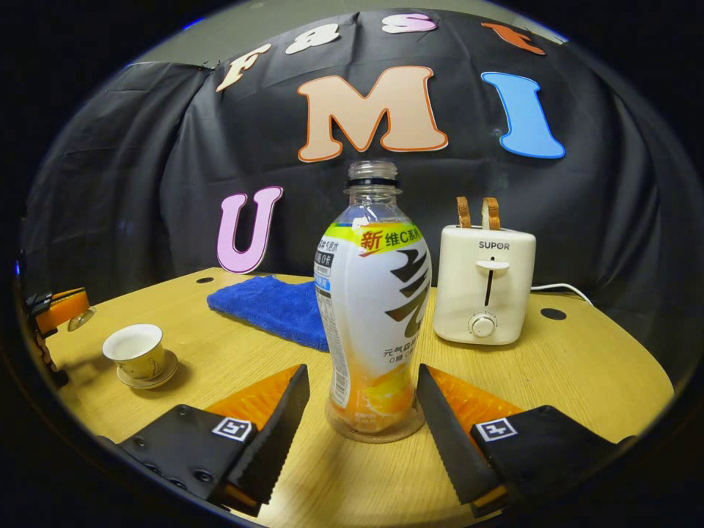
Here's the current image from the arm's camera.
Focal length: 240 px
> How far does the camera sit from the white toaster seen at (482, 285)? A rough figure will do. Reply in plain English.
I'd estimate 242 millimeters.
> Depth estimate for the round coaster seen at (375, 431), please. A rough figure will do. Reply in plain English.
Looks like 134 millimeters.
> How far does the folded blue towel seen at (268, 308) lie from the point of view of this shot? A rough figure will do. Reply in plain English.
Roughly 362 millimeters.
